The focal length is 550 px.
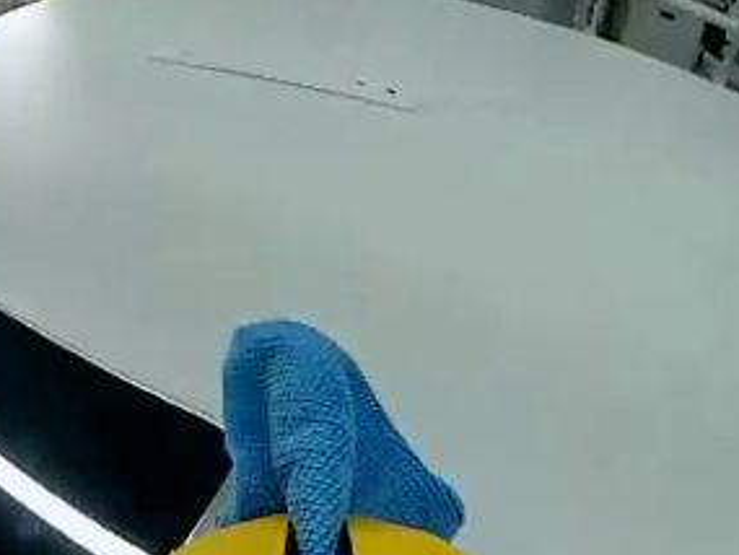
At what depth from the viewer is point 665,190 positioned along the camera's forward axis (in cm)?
42.4

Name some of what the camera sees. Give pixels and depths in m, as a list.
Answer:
- blue cleaning cloth [322, 436]: 0.114 m

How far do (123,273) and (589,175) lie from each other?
35.7 centimetres

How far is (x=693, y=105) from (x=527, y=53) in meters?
0.263

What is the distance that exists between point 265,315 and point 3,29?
74.2cm

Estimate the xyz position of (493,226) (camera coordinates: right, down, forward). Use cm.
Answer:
(7.8, -3.1, 33.6)

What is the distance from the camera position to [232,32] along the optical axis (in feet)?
2.008

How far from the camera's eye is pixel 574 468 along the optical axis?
0.207 metres

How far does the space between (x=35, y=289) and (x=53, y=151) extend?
161 millimetres

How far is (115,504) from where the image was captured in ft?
0.537

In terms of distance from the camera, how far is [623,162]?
45.4 cm

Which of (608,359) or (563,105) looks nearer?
(608,359)

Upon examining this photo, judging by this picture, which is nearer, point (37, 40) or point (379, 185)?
point (379, 185)

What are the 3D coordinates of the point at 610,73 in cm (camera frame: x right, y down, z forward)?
(35.0, -28.2, 68.6)

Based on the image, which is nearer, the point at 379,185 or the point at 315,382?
the point at 315,382

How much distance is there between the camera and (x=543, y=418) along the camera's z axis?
0.741 feet

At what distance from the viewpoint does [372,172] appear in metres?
0.371

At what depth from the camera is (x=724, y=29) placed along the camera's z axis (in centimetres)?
207.0
